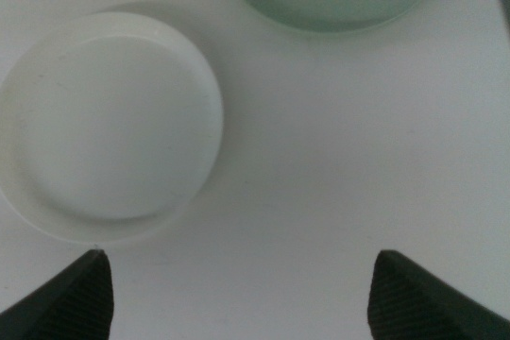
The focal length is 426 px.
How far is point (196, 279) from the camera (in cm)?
30.9
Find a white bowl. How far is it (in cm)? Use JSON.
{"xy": [109, 124], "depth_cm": 34.6}
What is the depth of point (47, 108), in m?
0.35
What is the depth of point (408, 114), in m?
0.32
